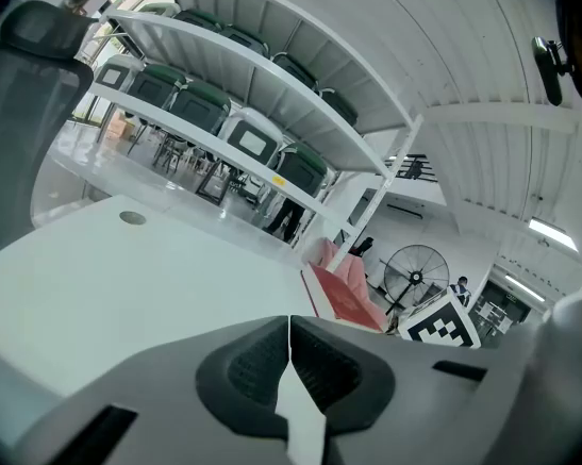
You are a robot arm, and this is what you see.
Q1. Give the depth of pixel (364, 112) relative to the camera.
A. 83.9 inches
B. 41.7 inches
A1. B

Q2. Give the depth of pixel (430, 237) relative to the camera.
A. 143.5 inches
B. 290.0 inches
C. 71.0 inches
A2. A

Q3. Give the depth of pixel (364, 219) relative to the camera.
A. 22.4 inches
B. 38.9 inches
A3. B

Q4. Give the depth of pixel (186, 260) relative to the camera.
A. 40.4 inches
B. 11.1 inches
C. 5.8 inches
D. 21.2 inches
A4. B

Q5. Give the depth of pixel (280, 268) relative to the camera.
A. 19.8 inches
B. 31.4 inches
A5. A

